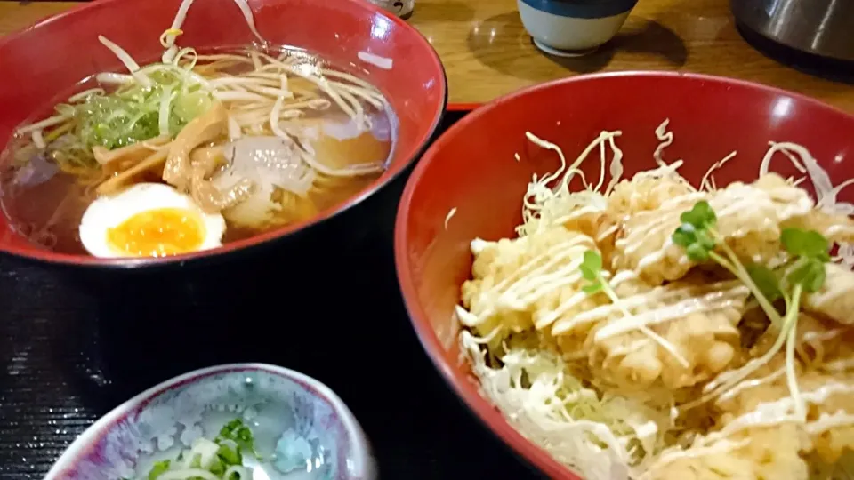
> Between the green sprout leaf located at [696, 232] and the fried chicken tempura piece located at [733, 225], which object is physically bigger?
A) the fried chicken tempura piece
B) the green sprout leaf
A
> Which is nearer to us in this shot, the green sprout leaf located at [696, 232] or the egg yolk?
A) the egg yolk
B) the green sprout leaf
B
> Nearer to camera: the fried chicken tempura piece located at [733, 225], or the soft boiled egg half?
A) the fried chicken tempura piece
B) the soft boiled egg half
A
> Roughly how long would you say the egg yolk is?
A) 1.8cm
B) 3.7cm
B
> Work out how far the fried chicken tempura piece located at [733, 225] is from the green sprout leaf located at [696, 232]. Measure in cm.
1.2cm
